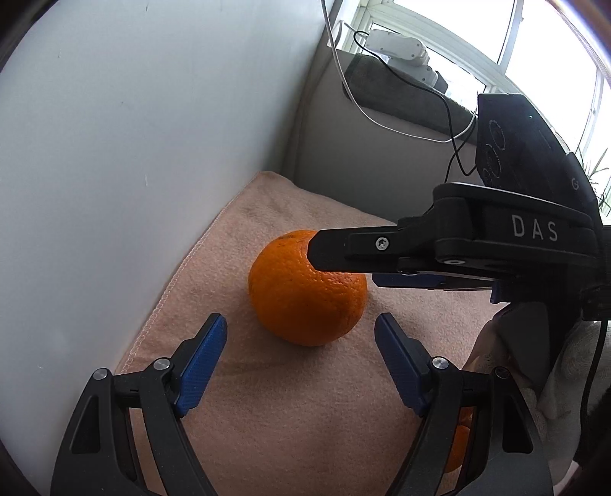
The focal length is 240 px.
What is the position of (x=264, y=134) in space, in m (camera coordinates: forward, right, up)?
(0.225, -0.039, 0.127)

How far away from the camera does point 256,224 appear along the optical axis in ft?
0.654

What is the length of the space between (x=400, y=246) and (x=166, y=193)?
0.352ft

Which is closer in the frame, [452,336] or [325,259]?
[325,259]

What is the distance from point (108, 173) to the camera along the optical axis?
5.7 cm

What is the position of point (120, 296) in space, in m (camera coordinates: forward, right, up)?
(0.084, -0.084, -0.020)

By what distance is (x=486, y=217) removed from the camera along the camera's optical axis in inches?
1.76

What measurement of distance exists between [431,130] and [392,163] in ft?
0.295

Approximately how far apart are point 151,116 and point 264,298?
10.0 cm

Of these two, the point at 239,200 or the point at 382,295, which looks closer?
the point at 382,295

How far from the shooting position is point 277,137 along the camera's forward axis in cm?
28.3

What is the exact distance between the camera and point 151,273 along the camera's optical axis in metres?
0.110

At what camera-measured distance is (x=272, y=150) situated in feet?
0.946

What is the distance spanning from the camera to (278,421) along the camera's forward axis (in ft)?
0.331

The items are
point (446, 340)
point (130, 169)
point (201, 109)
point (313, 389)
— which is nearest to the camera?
point (130, 169)

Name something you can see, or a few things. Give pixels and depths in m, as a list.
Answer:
- white wall [134, 134]: 0.061 m
- grey ledge [400, 95]: 0.272 m
- large orange [306, 294]: 0.112 m
- pink towel [298, 427]: 0.100 m

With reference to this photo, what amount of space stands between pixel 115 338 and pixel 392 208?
42.0 cm

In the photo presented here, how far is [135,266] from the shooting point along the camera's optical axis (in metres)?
0.092
